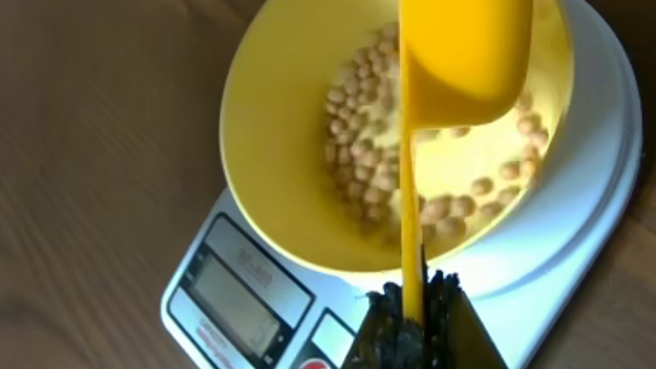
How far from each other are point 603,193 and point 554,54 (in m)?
0.055

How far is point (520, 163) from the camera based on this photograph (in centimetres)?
18.4

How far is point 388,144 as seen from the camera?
0.215 meters

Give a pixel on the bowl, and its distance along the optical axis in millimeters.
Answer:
(272, 108), 212 millimeters

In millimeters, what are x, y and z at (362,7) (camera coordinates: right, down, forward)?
(13, -68, 211)

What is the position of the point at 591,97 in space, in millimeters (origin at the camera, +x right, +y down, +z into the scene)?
(90, -29, 181)

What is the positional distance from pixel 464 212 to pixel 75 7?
34.6cm

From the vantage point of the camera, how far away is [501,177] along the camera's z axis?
18.8 centimetres

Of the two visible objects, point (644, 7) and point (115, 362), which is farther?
point (115, 362)

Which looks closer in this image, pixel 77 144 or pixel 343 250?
pixel 343 250

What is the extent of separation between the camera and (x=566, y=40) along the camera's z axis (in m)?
0.143

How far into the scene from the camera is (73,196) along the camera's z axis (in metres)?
0.362

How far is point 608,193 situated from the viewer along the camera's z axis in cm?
18.0

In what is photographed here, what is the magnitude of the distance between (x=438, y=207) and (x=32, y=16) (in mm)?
380

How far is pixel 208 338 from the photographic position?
0.264m

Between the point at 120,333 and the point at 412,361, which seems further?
the point at 120,333

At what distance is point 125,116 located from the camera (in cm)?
35.8

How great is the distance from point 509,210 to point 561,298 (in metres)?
0.066
